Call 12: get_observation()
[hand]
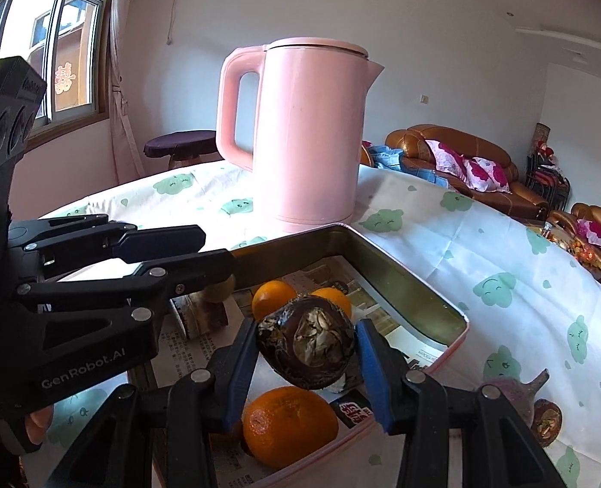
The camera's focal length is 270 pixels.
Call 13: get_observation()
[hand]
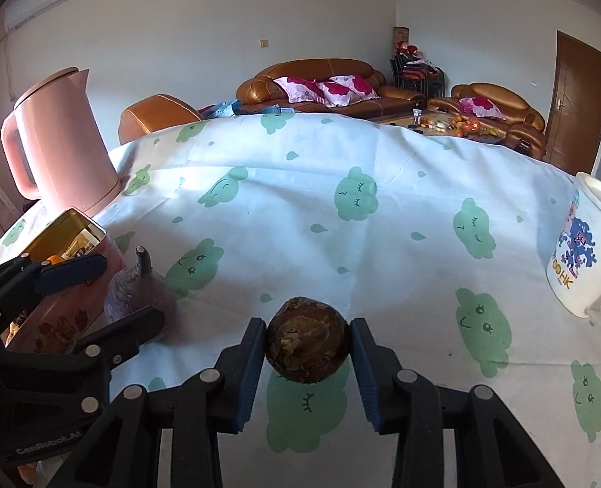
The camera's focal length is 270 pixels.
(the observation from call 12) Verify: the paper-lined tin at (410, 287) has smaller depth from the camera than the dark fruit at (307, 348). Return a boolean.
false
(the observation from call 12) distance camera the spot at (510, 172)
2.48 m
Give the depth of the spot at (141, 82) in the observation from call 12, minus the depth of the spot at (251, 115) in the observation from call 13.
1.35 m
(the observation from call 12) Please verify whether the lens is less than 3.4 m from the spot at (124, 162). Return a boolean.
true
